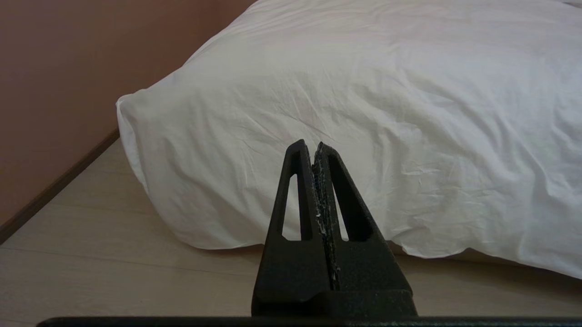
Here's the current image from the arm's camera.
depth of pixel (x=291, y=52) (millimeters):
616
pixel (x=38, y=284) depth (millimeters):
822
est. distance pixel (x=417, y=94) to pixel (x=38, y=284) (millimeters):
1088
